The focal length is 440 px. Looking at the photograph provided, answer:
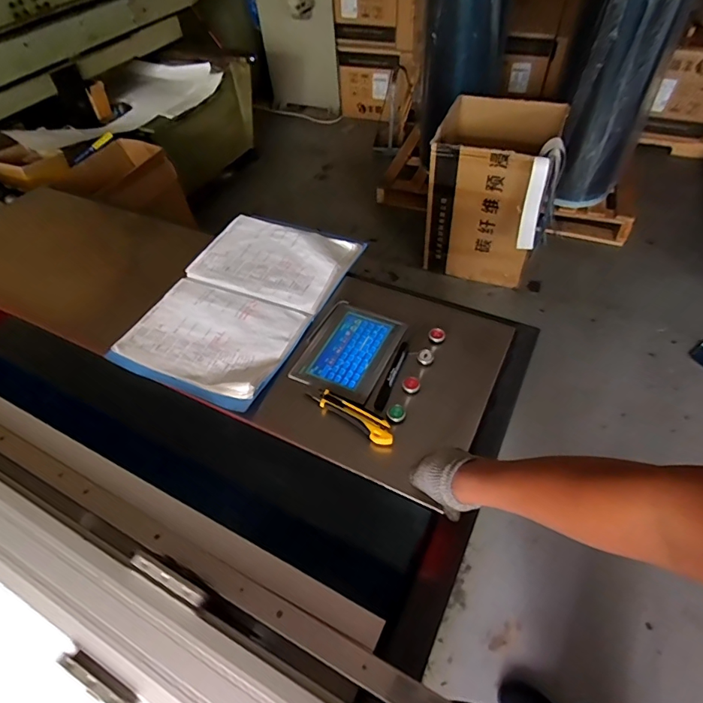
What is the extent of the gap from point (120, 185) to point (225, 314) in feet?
4.271

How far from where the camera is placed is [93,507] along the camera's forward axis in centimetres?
55.0

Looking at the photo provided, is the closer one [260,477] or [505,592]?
[260,477]

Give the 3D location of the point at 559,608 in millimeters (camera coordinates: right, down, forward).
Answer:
(545, 674, 1163)

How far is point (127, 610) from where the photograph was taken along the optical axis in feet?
1.502

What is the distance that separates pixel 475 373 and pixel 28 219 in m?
1.190

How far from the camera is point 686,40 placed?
2.043 m

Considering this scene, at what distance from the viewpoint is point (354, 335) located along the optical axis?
0.810 metres

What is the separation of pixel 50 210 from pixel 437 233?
1320mm

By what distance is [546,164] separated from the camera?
1.472 meters

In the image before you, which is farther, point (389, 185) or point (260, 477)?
point (389, 185)

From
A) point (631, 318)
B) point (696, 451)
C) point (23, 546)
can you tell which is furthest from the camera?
point (631, 318)

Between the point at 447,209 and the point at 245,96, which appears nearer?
the point at 447,209

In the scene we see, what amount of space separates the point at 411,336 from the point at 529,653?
914 mm

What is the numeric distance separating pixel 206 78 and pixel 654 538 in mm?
2774

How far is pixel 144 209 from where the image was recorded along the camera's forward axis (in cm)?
186.6

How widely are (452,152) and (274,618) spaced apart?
5.091 feet

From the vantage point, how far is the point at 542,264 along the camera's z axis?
1846 millimetres

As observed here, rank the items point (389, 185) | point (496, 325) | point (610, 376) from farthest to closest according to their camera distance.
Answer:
1. point (389, 185)
2. point (610, 376)
3. point (496, 325)

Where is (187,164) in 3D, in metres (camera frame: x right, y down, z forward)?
(-0.839, -0.955, 2.268)

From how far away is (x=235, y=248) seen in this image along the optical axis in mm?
968

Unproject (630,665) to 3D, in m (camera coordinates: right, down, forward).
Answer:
(0.689, 0.774, 1.095)

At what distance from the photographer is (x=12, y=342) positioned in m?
0.853
